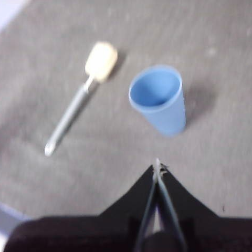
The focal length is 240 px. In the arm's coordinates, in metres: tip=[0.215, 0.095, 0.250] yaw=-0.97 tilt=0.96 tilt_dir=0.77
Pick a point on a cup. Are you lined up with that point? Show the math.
Cup: pixel (160, 97)
Spot straight below the gripper: (197, 235)
Error right in the picture ≈ -0.040 m
Error up in the picture ≈ 0.207 m
Picture right, in the arm's axes = (cos(yaw), sin(yaw)) = (cos(-0.97), sin(-0.97)) = (0.565, -0.825)
Picture up, in the arm's axes = (-sin(yaw), cos(yaw)) = (0.825, 0.565)
Move = error right · picture right + error up · picture up = -0.040 · (0.565, -0.825) + 0.207 · (0.825, 0.565) = (0.148, 0.150) m
New position = tip + move = (0.215, 0.095) + (0.148, 0.150) = (0.363, 0.245) m
Distance to move = √(0.148² + 0.150²) = 0.211 m
Lined up (within 0.02 m)? 0.211 ≥ 0.02, so no
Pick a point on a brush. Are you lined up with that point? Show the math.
Brush: pixel (80, 100)
Spot straight below the gripper: (197, 235)
Error right in the picture ≈ -0.230 m
Error up in the picture ≈ 0.276 m
Picture right, in the arm's axes = (cos(yaw), sin(yaw)) = (cos(-0.97), sin(-0.97)) = (0.565, -0.825)
Picture up, in the arm's axes = (-sin(yaw), cos(yaw)) = (0.825, 0.565)
Move = error right · picture right + error up · picture up = -0.230 · (0.565, -0.825) + 0.276 · (0.825, 0.565) = (0.098, 0.346) m
New position = tip + move = (0.215, 0.095) + (0.098, 0.346) = (0.313, 0.441) m
Distance to move = √(0.098² + 0.346²) = 0.360 m
Lined up (within 0.02 m)? 0.360 ≥ 0.02, so no
